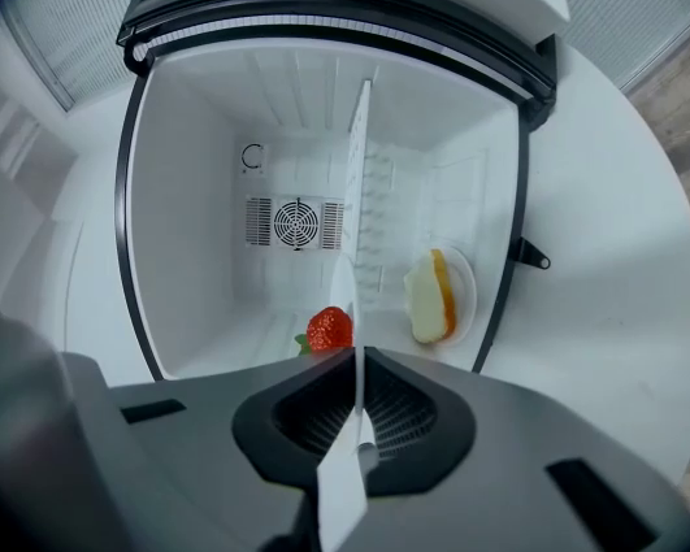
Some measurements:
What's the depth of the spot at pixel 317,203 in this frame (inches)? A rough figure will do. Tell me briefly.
From where the picture was taken, the spot at pixel 317,203 is about 14 inches away.
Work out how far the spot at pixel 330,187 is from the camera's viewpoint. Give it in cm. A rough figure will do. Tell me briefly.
The spot at pixel 330,187 appears at a camera distance of 34 centimetres.
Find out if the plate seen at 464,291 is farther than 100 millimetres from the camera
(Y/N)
Y
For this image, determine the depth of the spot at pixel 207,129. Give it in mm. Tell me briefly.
The spot at pixel 207,129 lies at roughly 209 millimetres from the camera.
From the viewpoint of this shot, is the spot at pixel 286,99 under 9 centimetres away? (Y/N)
N
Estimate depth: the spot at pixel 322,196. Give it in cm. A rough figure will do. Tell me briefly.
The z-distance from the camera to the spot at pixel 322,196 is 35 centimetres.
